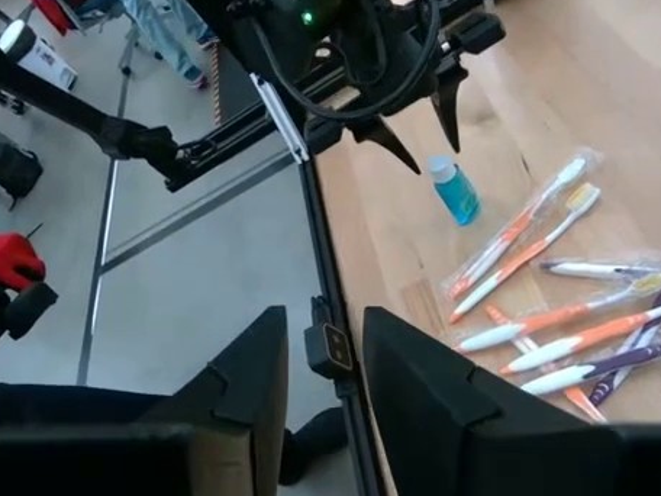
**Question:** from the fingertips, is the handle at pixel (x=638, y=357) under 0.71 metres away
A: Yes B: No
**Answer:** A

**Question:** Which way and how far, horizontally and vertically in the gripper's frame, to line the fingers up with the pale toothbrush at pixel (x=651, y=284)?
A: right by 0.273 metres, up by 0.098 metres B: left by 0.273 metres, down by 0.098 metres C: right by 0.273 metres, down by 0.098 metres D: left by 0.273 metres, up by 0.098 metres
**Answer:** C

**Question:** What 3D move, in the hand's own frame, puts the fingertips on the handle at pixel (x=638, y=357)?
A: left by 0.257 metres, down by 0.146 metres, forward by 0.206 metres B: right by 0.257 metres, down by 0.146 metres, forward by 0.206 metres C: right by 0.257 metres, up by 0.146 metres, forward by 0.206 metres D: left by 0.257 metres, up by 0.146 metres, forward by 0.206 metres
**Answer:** B

